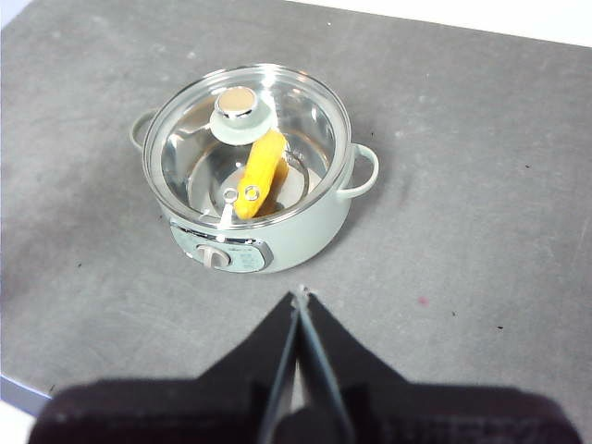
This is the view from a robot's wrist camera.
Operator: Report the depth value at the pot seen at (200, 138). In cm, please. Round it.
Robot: About 55 cm from the camera.
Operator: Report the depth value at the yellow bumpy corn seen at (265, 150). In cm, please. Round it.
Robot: About 53 cm from the camera.
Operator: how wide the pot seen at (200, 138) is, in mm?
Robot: 236 mm or so.
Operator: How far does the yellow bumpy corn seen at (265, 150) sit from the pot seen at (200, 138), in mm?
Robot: It's about 92 mm.
